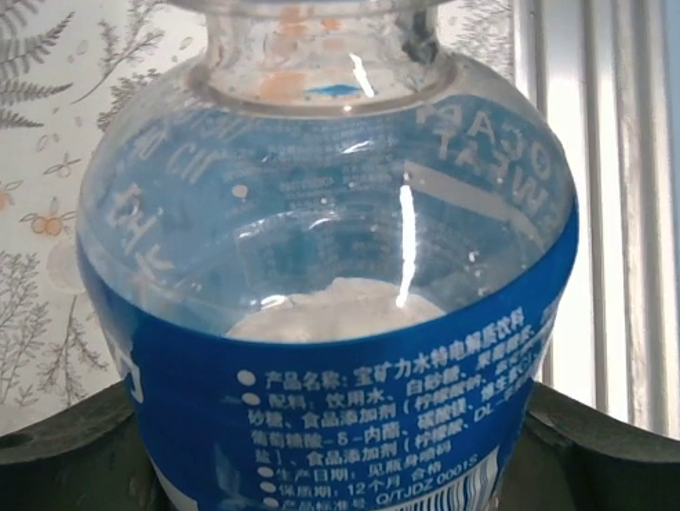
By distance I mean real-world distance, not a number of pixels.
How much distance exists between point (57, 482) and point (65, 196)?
27.0cm

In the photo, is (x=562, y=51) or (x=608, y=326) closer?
(x=608, y=326)

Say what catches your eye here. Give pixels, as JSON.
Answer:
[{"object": "blue-label bottle", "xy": [351, 398]}]

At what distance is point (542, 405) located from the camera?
0.090 meters

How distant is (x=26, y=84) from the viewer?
305mm

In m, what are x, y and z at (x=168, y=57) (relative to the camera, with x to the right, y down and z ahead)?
(-0.098, -0.113, 0.309)

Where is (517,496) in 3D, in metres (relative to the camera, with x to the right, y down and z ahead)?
(0.028, 0.038, 0.084)

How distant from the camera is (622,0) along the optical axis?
1.056 ft

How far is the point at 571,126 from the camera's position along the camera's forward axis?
0.310m

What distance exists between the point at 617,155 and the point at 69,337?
0.320 metres

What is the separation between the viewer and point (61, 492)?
0.062 meters

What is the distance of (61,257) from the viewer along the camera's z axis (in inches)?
11.49

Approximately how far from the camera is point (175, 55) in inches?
12.19

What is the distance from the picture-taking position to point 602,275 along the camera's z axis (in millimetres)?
299

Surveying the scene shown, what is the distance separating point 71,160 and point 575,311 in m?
0.291

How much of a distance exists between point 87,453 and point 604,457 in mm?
65

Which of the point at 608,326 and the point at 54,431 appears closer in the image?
the point at 54,431
